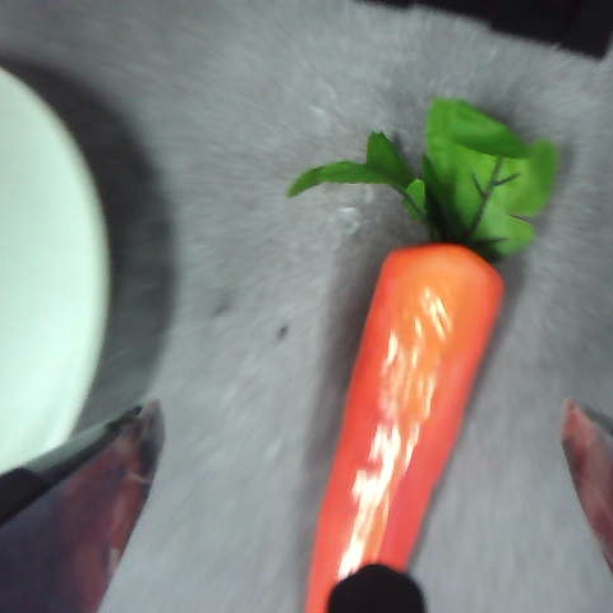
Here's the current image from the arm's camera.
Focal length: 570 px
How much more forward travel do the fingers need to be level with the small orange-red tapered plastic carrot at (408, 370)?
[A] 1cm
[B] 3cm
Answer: B
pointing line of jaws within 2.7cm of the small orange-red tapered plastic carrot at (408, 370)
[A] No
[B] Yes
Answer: B
